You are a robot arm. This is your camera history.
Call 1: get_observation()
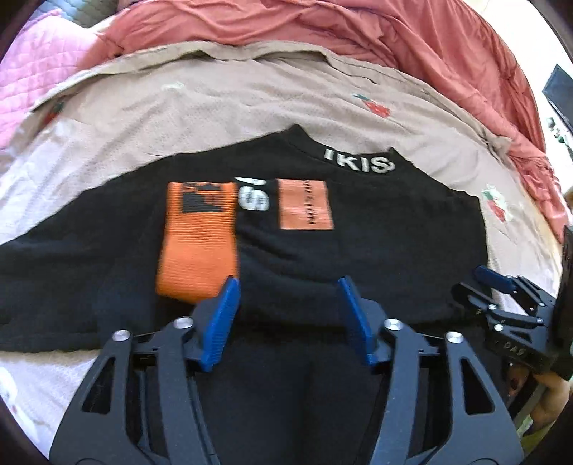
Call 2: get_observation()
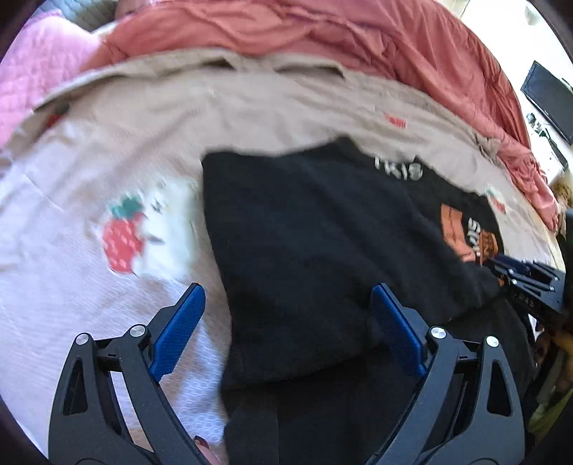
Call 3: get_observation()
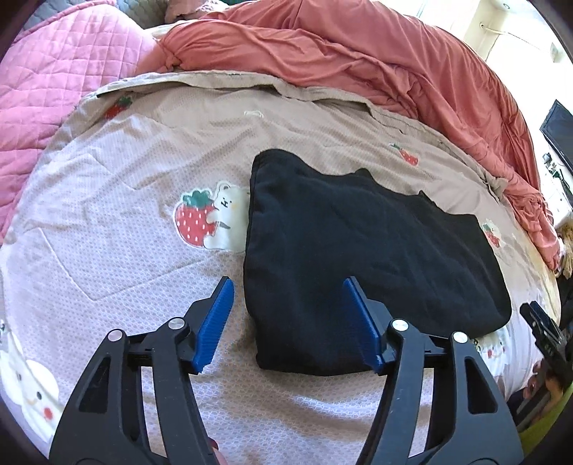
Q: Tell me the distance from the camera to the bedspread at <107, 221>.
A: 177 millimeters
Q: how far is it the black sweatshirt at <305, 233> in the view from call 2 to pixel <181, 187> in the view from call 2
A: 110 millimeters
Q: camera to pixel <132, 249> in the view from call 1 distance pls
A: 134 millimeters
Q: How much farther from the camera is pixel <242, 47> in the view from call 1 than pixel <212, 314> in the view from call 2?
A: 192 millimeters
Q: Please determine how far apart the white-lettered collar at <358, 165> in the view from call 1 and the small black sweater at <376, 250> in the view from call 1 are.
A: 96 millimeters
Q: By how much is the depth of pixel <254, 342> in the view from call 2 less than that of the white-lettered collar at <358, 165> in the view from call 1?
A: 117 millimeters
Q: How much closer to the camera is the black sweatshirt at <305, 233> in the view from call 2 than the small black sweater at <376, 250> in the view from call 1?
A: 40 millimeters
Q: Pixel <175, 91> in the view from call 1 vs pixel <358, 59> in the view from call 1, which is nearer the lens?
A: pixel <175, 91> in the view from call 1
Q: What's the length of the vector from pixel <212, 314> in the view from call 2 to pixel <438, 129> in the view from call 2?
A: 568 millimeters
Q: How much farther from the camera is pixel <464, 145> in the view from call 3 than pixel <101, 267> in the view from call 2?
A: 379 millimeters
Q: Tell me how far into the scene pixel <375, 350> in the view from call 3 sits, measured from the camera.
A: 65 millimeters
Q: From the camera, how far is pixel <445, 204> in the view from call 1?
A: 221 millimeters
